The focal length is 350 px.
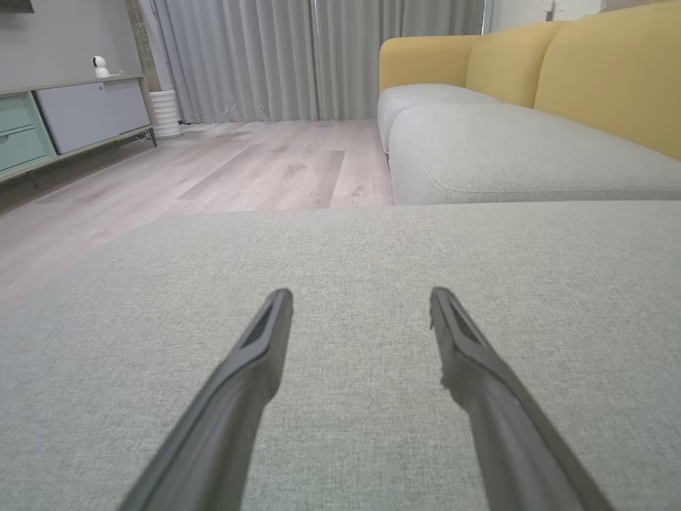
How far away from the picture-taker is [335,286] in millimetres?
269

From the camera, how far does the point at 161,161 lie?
91.25 inches

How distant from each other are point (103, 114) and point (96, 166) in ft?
1.09

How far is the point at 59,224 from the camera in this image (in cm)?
145.3

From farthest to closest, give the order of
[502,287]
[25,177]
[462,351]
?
[25,177] → [502,287] → [462,351]

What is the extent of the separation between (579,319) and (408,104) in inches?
61.38

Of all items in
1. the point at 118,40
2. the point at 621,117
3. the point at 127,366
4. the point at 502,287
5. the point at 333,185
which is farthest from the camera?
the point at 118,40

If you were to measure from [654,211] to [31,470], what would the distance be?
56.7 centimetres

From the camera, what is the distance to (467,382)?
0.260 ft

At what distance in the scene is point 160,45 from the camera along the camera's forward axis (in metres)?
3.35

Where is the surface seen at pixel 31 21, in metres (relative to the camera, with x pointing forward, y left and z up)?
(2.038, 1.790, 1.357)

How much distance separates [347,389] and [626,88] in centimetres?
117.1

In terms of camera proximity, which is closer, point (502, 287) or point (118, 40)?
point (502, 287)

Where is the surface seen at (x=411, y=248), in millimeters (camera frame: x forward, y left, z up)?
(311, -64, 6)

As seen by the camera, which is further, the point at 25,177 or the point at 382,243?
the point at 25,177

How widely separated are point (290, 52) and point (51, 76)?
1923 millimetres

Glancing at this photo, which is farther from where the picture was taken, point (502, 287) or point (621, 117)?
point (621, 117)

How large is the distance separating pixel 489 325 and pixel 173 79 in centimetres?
413.4

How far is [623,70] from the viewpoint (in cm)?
90.2

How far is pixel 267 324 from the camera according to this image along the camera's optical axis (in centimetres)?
8.7

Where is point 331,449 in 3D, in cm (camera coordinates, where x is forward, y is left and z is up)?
(16.2, 0.4, -9.3)

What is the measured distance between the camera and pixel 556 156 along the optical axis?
2.129 ft

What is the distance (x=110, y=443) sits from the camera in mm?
175
